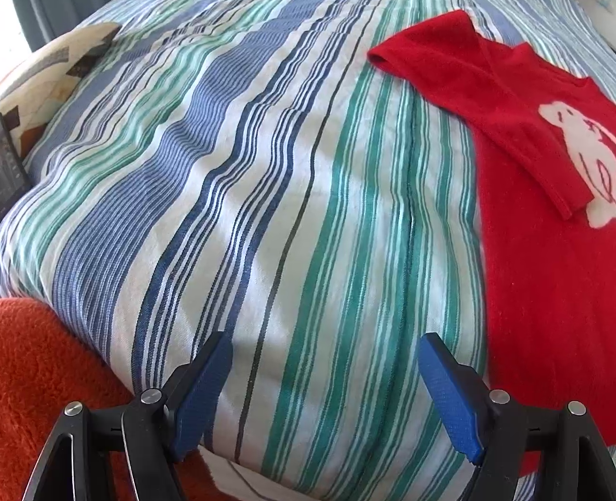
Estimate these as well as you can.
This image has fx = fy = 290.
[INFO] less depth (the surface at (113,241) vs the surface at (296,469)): surface at (296,469)
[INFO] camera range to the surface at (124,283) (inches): 5.2
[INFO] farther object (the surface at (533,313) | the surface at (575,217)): surface at (575,217)
